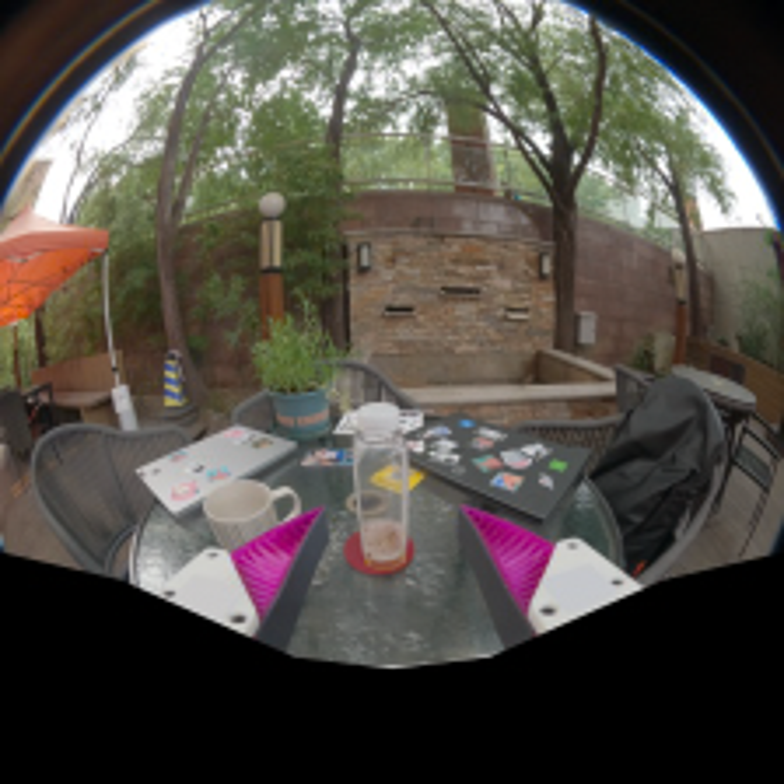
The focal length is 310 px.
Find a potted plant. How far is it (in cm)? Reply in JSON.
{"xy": [292, 362], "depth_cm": 61.9}
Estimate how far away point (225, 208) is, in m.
2.205
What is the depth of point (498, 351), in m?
3.309
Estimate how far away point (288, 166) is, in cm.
208.3
